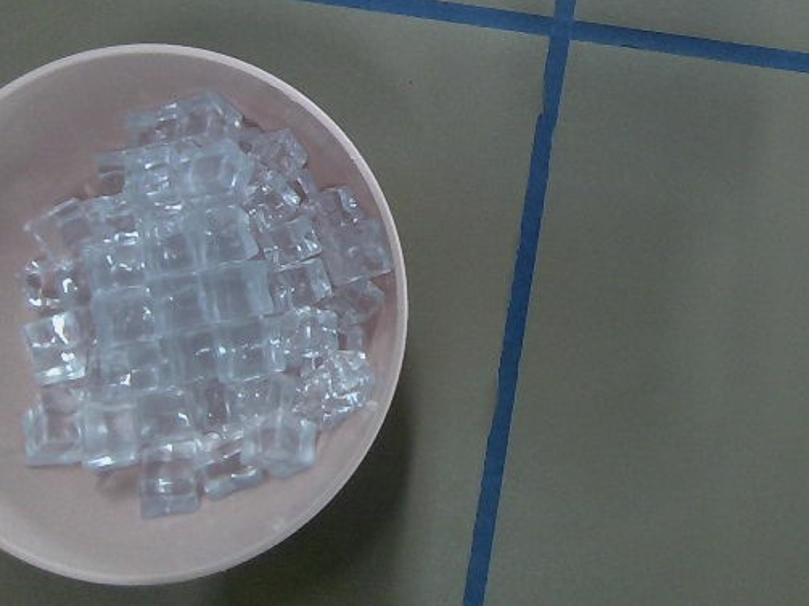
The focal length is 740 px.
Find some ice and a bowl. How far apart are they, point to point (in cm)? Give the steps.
Ice: at (168, 462), depth ≈ 31.8 cm
Bowl: at (71, 521), depth ≈ 29.9 cm
Offset in the image plane ≈ 3.5 cm
Depth offset = 31.8 − 29.9 = 1.9 cm
Distance = √(offset in the image plane² + depth offset²) = √(3.5² + 1.9²) = 4.0 cm
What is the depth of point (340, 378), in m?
0.323
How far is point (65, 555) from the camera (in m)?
0.277
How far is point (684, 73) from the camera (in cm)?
37.7
